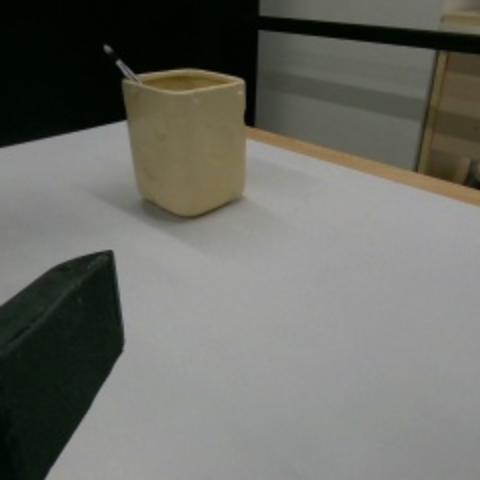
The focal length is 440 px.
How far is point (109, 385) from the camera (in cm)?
22.2
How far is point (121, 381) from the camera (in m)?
0.22
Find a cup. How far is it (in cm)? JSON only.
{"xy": [185, 107], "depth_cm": 32.6}
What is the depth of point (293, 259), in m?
0.33
